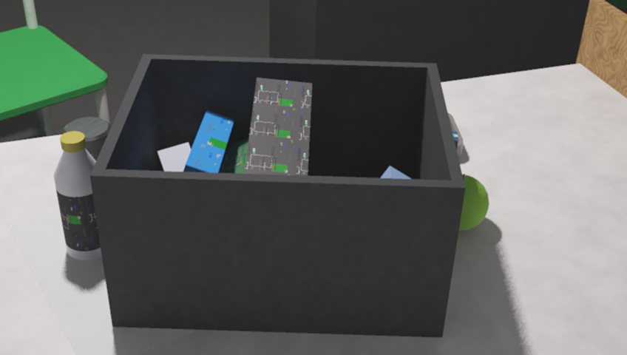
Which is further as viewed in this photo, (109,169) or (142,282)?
(142,282)

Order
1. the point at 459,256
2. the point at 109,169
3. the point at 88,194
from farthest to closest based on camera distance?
the point at 459,256
the point at 88,194
the point at 109,169

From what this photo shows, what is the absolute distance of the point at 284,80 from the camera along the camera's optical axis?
3.739ft

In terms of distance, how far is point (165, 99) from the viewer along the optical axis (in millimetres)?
1160

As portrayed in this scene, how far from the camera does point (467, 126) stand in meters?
1.44

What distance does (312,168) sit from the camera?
1.22 m

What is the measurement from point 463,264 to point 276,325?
28.3 centimetres

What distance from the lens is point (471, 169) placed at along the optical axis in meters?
1.32

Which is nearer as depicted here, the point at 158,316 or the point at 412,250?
the point at 412,250

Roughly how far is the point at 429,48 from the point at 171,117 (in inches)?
53.03

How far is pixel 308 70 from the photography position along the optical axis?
1.13 metres

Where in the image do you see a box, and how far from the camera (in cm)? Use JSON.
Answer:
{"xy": [279, 128], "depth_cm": 101.7}

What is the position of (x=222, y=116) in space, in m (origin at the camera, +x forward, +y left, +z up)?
(1.151, 0.126, 0.084)

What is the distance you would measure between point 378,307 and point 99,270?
0.38 meters

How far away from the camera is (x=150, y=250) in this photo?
942mm

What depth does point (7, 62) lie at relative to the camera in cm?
212.5

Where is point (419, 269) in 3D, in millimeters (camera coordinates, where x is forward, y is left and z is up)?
(950, -121, -105)

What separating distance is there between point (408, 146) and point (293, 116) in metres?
0.23
